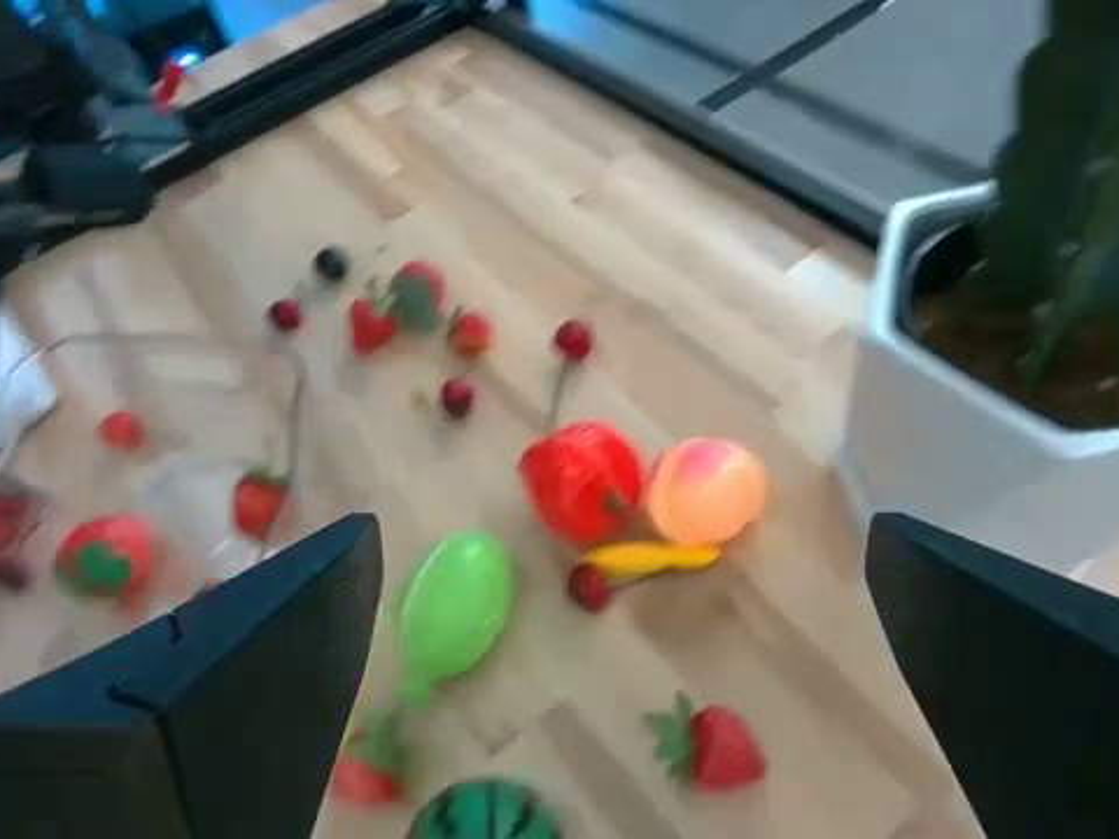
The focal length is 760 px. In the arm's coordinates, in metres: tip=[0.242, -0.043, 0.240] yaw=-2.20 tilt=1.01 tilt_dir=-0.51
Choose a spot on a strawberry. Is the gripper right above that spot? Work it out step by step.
Strawberry: at (705, 737)
Spot straight below the gripper: (712, 823)
Offset right in the picture ≈ 0.001 m
Offset up in the picture ≈ 0.028 m
Picture right, in the arm's axes = (cos(yaw), sin(yaw)) = (cos(-2.20), sin(-2.20)) = (-0.589, -0.808)
Picture up, in the arm's axes = (-sin(yaw), cos(yaw)) = (0.808, -0.589)
Move = offset right · picture right + offset up · picture up = 0.001 · (-0.589, -0.808) + 0.028 · (0.808, -0.589) = (0.022, -0.017) m
Goal = tip + move = (0.242, -0.043) + (0.022, -0.017) = (0.264, -0.060) m
Length of the move = √(0.022² + (-0.017)²) = 0.028 m
Lined up (within 0.02 m)? 0.028 ≥ 0.02, so no
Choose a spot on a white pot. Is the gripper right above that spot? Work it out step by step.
White pot: at (954, 457)
Spot straight below the gripper: (712, 823)
Offset right in the picture ≈ 0.100 m
Offset up in the picture ≈ 0.100 m
Picture right, in the arm's axes = (cos(yaw), sin(yaw)) = (cos(-2.20), sin(-2.20)) = (-0.589, -0.808)
Picture up, in the arm's axes = (-sin(yaw), cos(yaw)) = (0.808, -0.589)
Move = offset right · picture right + offset up · picture up = 0.100 · (-0.589, -0.808) + 0.100 · (0.808, -0.589) = (0.022, -0.140) m
Goal = tip + move = (0.242, -0.043) + (0.022, -0.140) = (0.264, -0.183) m
Length of the move = √(0.022² + (-0.140)²) = 0.142 m
Lined up (within 0.02 m)? 0.142 ≥ 0.02, so no
